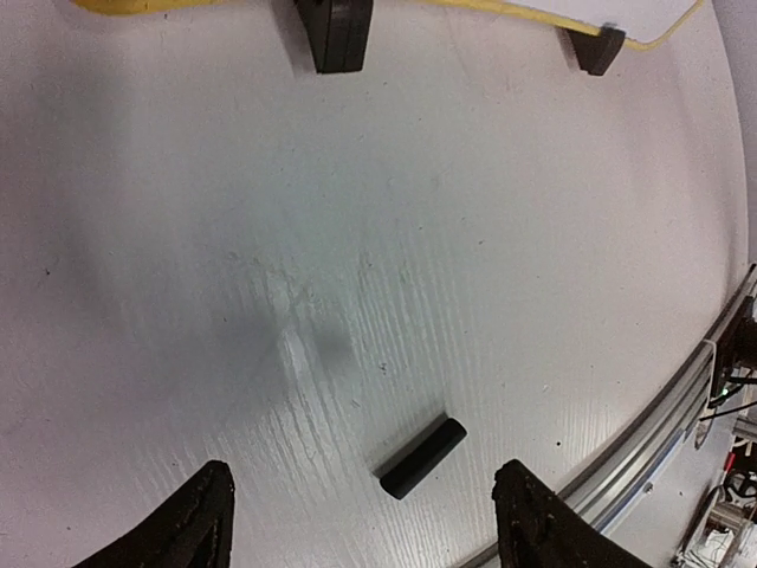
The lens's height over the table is 5.0 inches.
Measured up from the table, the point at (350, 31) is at 1.1 inches.
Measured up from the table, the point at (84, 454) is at 0.0 inches.
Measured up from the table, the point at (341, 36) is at 1.0 inches.
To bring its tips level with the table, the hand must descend 2.0 inches.
